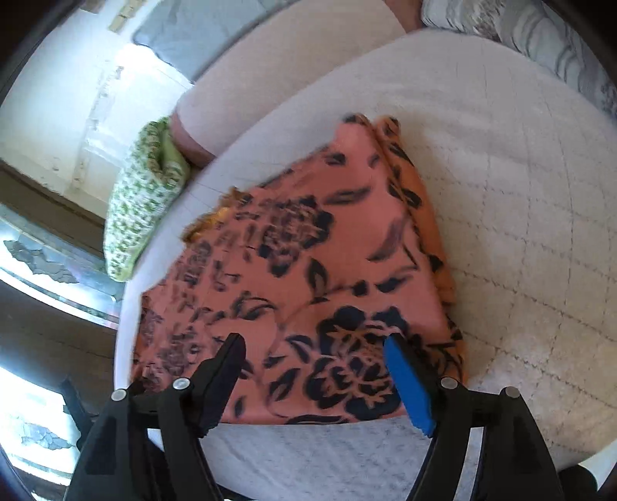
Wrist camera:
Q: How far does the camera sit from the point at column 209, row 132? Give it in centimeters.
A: 52.1 centimetres.
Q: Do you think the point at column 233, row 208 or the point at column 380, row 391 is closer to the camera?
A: The point at column 380, row 391.
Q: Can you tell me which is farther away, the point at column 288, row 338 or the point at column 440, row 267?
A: The point at column 288, row 338.
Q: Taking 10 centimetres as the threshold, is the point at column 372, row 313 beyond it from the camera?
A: Yes.
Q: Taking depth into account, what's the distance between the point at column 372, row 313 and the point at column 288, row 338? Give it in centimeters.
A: 5.7 centimetres.
